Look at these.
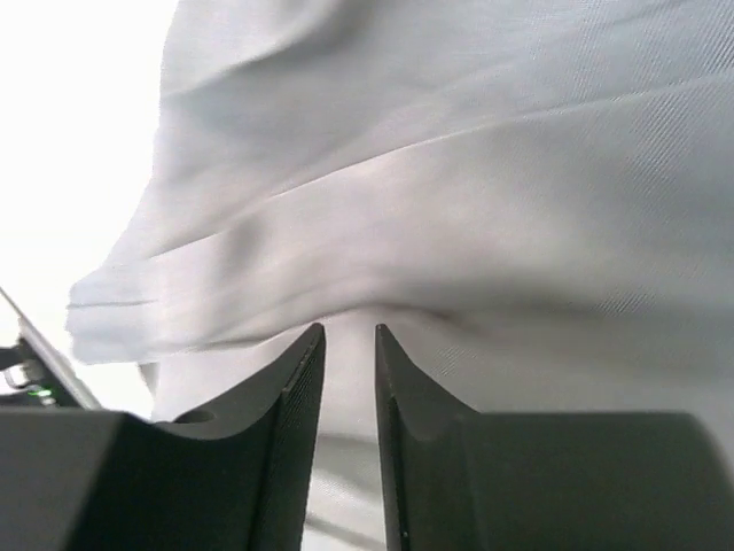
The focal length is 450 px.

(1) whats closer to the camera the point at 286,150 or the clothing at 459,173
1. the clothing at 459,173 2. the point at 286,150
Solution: 1
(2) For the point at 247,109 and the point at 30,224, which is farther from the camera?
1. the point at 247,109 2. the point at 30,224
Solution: 2
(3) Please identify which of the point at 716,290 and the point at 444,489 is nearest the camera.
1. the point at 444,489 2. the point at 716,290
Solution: 1
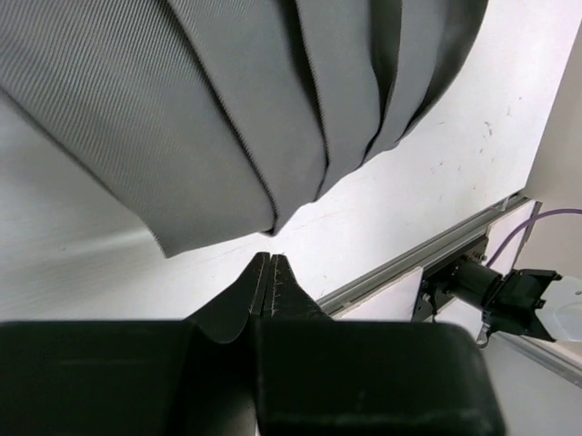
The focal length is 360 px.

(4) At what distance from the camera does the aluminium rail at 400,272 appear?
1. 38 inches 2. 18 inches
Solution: 2
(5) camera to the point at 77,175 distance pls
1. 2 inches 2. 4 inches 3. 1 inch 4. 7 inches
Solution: 4
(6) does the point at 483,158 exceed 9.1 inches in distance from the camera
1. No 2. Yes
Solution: 2
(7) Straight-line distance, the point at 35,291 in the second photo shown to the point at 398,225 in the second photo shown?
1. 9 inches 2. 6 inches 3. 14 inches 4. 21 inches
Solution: 3
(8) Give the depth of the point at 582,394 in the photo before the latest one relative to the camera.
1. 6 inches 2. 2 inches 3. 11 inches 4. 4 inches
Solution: 1
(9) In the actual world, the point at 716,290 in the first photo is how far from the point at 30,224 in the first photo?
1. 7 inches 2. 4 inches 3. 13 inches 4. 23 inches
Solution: 4
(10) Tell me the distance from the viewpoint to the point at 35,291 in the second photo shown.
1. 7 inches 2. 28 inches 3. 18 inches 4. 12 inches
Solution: 1
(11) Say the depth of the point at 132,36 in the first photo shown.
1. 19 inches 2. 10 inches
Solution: 2
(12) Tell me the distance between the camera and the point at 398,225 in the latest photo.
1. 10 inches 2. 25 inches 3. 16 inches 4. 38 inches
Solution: 3
